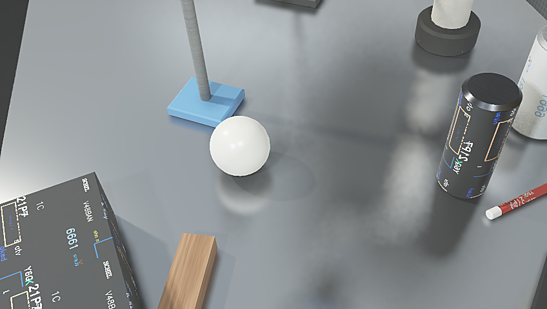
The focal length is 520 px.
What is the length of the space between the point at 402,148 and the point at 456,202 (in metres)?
0.091

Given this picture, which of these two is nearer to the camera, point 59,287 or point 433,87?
point 59,287

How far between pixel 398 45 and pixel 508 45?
152 millimetres

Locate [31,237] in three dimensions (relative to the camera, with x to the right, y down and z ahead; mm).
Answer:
(-215, 74, 465)

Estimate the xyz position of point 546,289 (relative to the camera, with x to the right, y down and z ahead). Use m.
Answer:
(0.247, 0.122, 0.473)

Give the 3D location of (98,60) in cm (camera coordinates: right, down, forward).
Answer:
(-25.3, -13.7, 75.6)

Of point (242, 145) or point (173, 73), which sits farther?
point (173, 73)

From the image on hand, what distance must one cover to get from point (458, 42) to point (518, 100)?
259 millimetres

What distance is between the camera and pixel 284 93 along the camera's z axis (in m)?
0.687

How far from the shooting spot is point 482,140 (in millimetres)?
487

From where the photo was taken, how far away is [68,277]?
0.436 meters

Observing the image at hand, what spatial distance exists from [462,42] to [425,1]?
0.145 metres

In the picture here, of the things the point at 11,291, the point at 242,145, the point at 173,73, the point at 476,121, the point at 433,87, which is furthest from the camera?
the point at 173,73

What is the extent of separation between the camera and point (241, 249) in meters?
0.529

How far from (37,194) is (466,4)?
22.02 inches

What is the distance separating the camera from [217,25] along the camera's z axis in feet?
2.626

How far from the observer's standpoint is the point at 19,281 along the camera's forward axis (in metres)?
0.435

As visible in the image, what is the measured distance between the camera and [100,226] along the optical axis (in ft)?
1.538

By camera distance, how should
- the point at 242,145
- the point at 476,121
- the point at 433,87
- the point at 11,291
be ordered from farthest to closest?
the point at 433,87, the point at 242,145, the point at 476,121, the point at 11,291

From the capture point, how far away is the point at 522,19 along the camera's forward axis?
2.529 ft

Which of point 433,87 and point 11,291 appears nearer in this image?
point 11,291

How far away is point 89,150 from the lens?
63.4 centimetres

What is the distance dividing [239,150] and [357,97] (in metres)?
0.204
